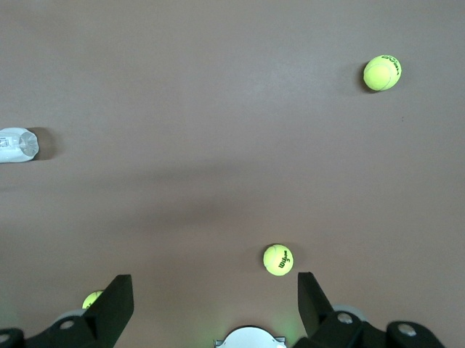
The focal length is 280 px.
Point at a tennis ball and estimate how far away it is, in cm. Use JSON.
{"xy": [383, 70], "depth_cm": 54.0}
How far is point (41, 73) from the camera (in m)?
0.610
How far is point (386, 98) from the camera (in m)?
0.595
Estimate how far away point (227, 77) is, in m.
0.597
